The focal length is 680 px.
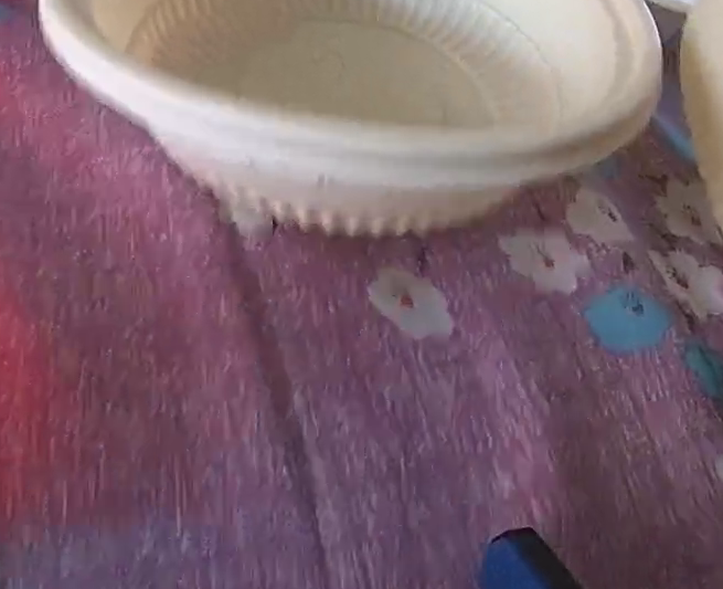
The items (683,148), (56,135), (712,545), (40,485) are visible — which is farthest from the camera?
(683,148)

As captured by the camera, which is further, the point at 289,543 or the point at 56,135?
the point at 56,135

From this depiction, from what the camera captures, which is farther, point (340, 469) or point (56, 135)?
point (56, 135)

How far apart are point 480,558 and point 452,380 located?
0.037 meters

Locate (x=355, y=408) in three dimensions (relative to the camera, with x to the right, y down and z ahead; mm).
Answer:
(-1, 22, 130)

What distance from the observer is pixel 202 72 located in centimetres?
17.2

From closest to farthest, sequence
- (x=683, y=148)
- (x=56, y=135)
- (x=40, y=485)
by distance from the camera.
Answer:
1. (x=40, y=485)
2. (x=56, y=135)
3. (x=683, y=148)

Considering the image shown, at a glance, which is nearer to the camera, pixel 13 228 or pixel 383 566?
pixel 383 566

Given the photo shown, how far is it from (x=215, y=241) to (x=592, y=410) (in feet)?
0.297

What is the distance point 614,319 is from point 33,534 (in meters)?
0.134

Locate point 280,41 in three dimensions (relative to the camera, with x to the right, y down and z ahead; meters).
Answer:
(-0.021, -0.073, 0.187)

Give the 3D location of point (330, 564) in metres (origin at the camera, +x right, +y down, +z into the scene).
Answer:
(-0.004, 0.046, 0.111)

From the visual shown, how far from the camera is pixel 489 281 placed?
0.509 ft

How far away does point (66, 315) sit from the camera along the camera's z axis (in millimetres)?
128

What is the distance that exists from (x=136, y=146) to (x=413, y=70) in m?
0.082

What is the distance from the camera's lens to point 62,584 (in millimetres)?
98

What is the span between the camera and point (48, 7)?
0.383 feet

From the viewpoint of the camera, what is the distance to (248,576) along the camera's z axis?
0.107 m

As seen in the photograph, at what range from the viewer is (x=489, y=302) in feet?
0.498

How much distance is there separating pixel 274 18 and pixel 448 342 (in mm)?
111

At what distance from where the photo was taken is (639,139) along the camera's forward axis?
204 millimetres

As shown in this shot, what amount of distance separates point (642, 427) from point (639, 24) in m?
0.091

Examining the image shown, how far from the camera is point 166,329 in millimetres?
131
